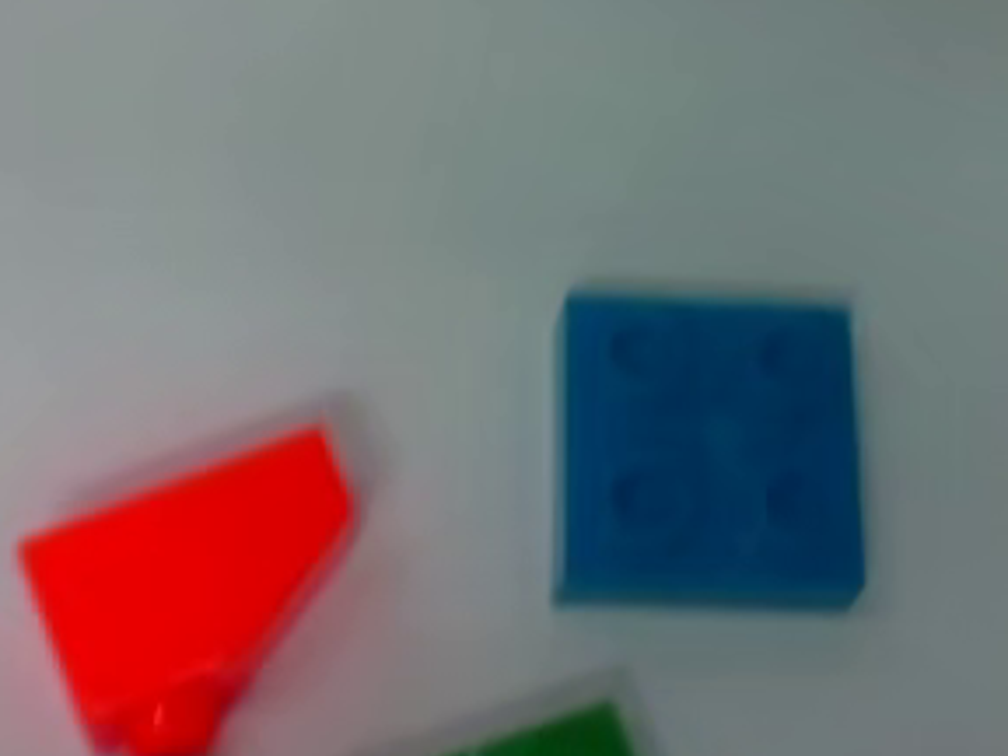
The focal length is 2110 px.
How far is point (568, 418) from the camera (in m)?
0.216
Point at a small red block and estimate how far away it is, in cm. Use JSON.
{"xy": [173, 586], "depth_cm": 19.8}
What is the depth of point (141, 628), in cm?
19.6
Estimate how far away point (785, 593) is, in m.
0.212
